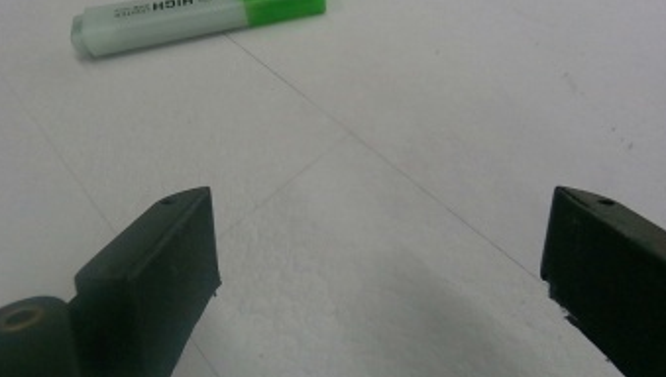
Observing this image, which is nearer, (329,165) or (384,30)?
(329,165)

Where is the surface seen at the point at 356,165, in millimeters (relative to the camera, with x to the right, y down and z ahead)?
(9, -9, 167)

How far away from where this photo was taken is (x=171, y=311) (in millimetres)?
75

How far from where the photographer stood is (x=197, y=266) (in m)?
0.087

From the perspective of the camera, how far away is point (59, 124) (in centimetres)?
18.8

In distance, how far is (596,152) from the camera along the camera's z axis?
16.3 centimetres

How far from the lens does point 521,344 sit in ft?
0.426

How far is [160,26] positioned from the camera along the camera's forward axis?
20.1cm

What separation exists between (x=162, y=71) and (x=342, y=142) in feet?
0.312

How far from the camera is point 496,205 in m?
0.155

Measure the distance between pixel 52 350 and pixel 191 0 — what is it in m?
0.189

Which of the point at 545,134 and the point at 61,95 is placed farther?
the point at 61,95

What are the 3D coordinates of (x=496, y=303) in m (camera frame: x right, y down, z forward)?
(0.053, 0.037, 0.137)

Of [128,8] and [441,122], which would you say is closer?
[441,122]

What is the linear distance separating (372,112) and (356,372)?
10.1cm

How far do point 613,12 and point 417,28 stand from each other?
0.315 ft

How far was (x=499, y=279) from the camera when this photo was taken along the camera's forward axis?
5.54 inches

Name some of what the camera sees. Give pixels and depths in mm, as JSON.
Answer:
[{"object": "highlighter", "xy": [201, 12], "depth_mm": 202}]
